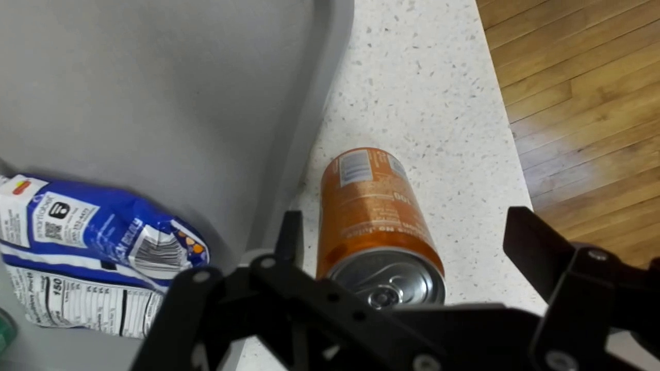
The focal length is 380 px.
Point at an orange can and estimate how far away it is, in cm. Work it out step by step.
Position in the image: (372, 200)
Opposite edges: (319, 232), (426, 224)
Span in pixels = √((426 - 319)² + (232 - 224)²) = 107 px
Actual span ≈ 4.9 cm
Depth = focal length × actual span / span in pixels = 380 × 4.9 / 107 = 17.4 cm
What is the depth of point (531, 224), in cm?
14.2
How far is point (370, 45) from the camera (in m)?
0.206
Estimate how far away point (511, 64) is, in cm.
99.7
